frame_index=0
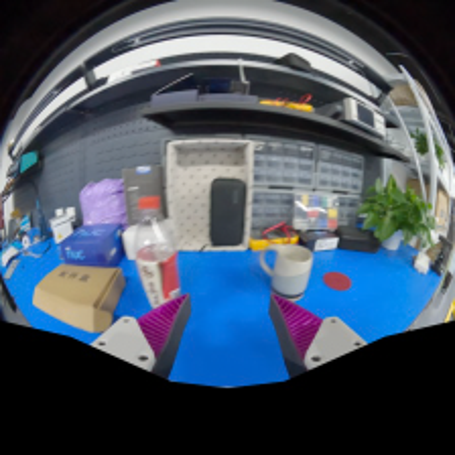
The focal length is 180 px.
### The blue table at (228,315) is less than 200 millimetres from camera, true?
no

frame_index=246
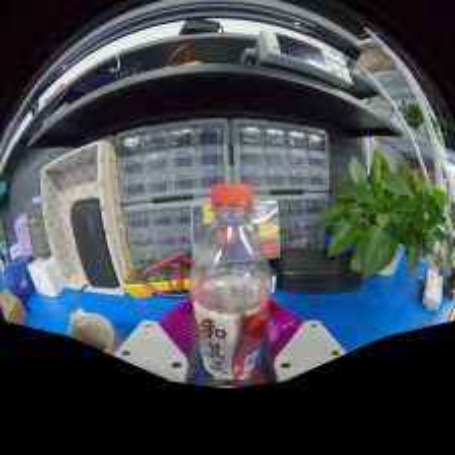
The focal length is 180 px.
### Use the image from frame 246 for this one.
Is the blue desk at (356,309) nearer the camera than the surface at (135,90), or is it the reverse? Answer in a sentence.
For the blue desk at (356,309) versus the surface at (135,90), closer to the camera is the surface at (135,90).

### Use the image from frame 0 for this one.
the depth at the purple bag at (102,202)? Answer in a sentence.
Along the camera's viewing axis, the purple bag at (102,202) is 508 millimetres out.

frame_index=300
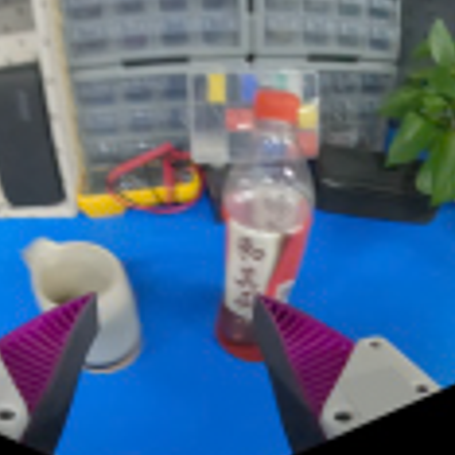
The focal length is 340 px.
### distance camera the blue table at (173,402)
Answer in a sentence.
The blue table at (173,402) has a depth from the camera of 272 millimetres.

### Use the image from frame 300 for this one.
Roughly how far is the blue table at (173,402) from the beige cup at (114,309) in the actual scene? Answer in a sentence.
In the real scene, the blue table at (173,402) and the beige cup at (114,309) are separated by 105 millimetres, point to point.

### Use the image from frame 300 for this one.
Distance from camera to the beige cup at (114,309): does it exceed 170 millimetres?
yes

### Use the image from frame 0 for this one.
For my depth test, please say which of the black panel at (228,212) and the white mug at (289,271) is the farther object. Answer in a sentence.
Of the black panel at (228,212) and the white mug at (289,271), the more remote from the camera is the black panel.

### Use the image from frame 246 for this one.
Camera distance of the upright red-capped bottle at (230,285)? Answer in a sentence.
Relative to the camera, the upright red-capped bottle at (230,285) sits at a depth of 93 millimetres.

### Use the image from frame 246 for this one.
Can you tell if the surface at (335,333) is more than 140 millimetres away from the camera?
yes

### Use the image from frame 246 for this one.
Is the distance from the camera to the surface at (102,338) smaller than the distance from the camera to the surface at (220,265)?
no

